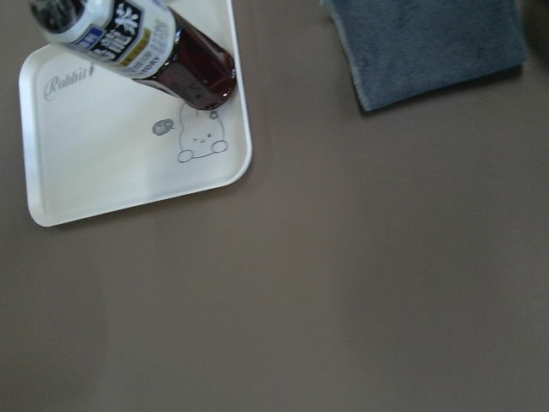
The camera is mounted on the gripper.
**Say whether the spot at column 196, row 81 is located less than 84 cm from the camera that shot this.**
yes

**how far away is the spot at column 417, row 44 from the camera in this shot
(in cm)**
31.4 cm

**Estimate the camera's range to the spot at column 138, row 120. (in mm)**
409 mm

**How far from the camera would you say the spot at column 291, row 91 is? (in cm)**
35.2 cm

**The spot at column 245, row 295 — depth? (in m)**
0.360 m

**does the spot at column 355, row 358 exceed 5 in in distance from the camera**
yes

